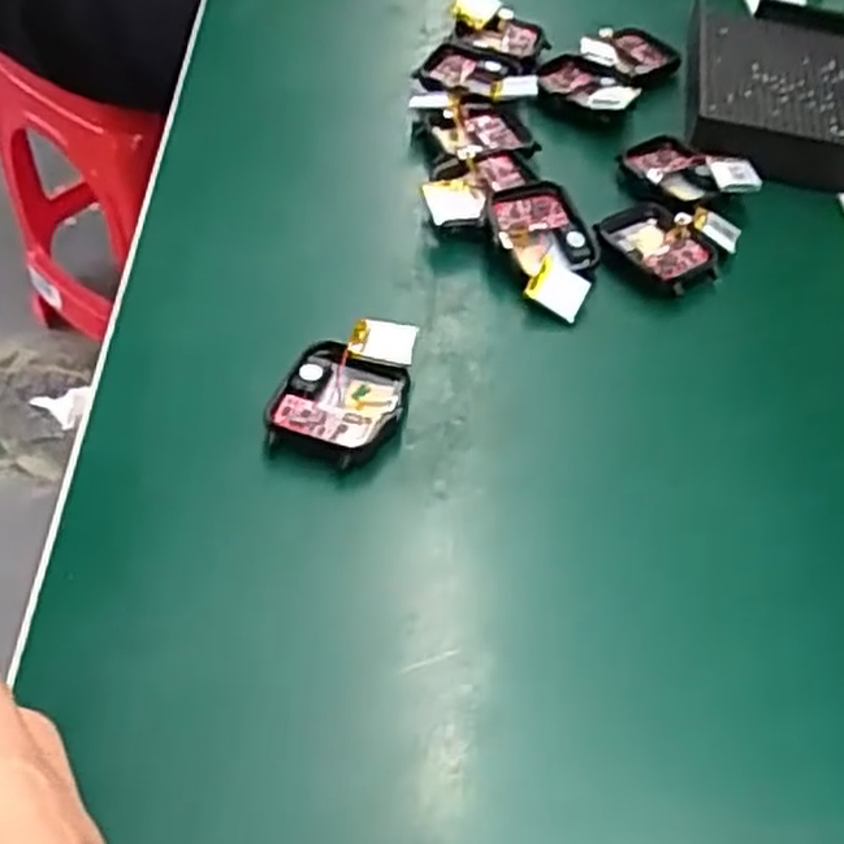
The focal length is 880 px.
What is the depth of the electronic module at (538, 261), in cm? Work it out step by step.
Endpoints: (501, 190), (574, 322)
True size ≈ 5.8 cm
Size in pixels = √((574 - 501)² + (322 - 190)²) = 151 px
Depth = focal length · true size / size in pixels = 880 · 5.8 / 151 = 33.8 cm
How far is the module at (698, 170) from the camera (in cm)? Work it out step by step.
Endpoints: (623, 152), (757, 193)
True size ≈ 6.1 cm
Size in pixels = √((757 - 623)² + (193 - 152)²) = 140 px
Depth = focal length · true size / size in pixels = 880 · 6.1 / 140 = 38.3 cm
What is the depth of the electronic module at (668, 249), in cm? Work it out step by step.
Endpoints: (616, 212), (700, 283)
True size ≈ 4.5 cm
Size in pixels = √((700 - 616)² + (283 - 212)²) = 110 px
Depth = focal length · true size / size in pixels = 880 · 4.5 / 110 = 36.0 cm
